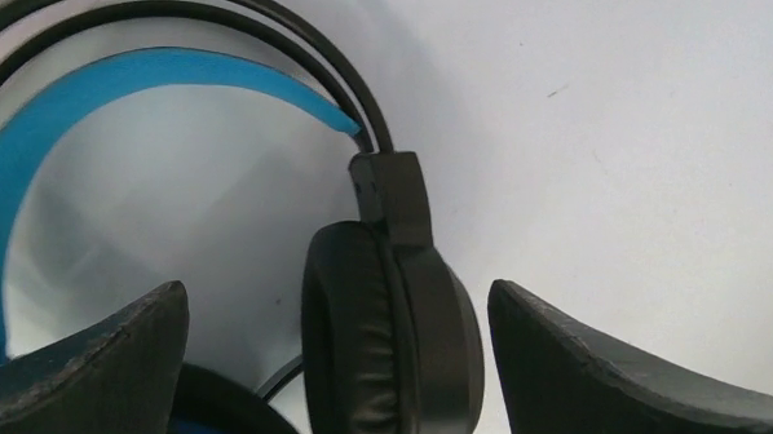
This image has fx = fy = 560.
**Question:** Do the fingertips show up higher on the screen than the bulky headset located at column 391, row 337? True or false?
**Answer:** True.

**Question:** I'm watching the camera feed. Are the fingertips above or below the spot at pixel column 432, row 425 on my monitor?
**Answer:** Above.

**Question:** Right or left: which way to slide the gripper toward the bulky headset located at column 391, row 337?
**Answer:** Right.

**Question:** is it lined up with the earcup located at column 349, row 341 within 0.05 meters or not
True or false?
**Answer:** True.

